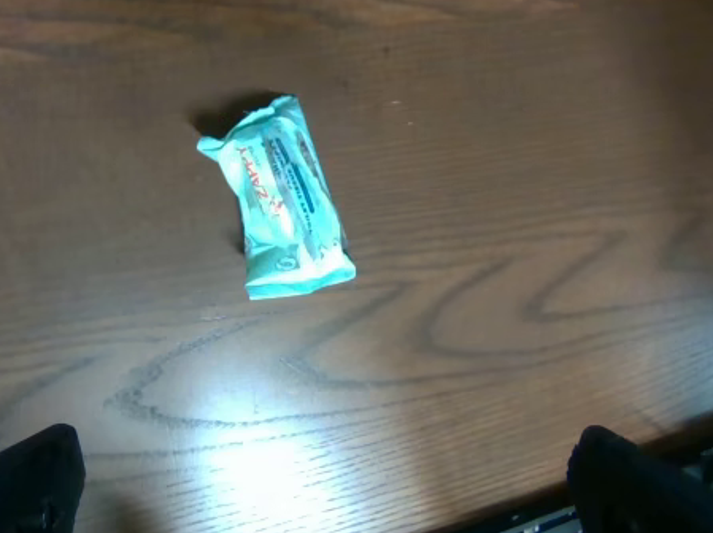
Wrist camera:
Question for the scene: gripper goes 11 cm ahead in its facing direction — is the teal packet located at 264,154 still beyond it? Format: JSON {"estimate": true}
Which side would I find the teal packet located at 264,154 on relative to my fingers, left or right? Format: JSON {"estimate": "left"}
